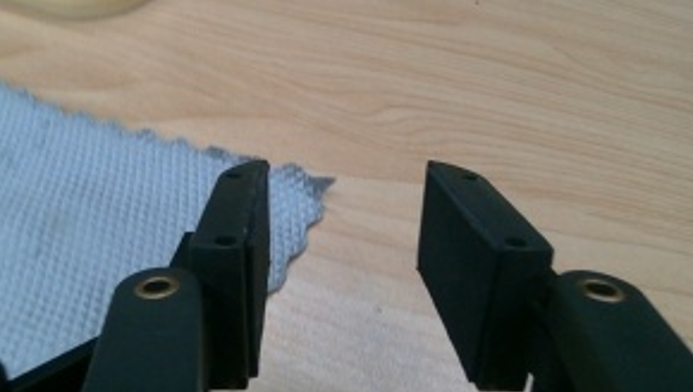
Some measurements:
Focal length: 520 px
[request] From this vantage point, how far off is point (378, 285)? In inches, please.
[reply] 6.1 in
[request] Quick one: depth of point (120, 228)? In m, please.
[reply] 0.157 m
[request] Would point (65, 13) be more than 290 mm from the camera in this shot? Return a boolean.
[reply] false
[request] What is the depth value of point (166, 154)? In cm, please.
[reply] 17.7 cm
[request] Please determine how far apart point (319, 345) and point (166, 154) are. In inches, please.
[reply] 3.4 in
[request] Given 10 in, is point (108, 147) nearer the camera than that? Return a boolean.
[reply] true
